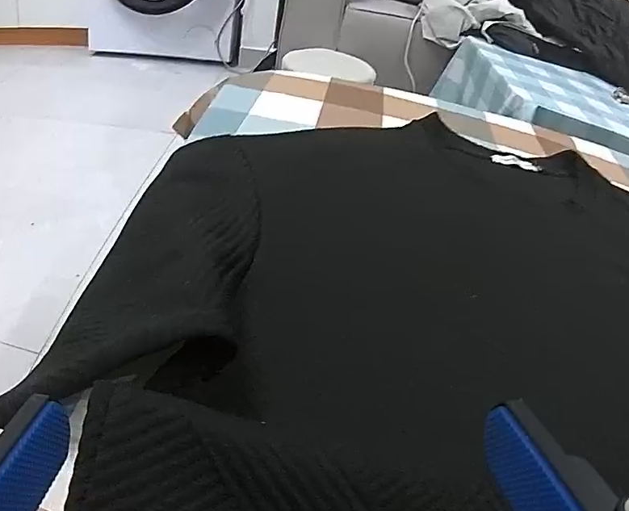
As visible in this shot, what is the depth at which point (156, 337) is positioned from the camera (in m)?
0.25

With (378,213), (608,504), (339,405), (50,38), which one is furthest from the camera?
(50,38)

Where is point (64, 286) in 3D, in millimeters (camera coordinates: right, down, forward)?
(-538, 65, 985)

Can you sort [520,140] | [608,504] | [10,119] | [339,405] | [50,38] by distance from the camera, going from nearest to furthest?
[608,504] → [339,405] → [520,140] → [10,119] → [50,38]

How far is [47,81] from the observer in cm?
177.1

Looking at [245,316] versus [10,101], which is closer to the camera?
[245,316]

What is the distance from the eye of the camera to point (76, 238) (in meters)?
1.10

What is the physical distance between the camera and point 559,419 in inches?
11.30

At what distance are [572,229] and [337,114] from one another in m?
0.32

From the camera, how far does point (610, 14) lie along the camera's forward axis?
1.64 metres

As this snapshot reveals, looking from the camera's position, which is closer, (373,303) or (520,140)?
(373,303)

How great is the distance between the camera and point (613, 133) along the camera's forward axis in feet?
3.85

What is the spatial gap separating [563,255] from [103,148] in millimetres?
1383

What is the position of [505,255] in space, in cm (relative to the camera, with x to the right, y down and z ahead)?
(17.2, 0.0, 42.8)

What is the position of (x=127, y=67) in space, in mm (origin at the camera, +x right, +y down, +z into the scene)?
(-797, -824, 1956)

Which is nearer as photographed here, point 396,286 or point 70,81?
point 396,286

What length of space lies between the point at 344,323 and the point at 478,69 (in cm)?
137.0

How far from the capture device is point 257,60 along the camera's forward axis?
2046 millimetres

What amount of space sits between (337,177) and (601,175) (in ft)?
1.39

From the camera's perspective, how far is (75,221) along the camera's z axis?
3.784ft

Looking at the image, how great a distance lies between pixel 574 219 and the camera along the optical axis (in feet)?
1.68

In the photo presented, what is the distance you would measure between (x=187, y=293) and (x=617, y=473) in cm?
29.6

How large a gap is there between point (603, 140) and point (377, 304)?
46.29 inches
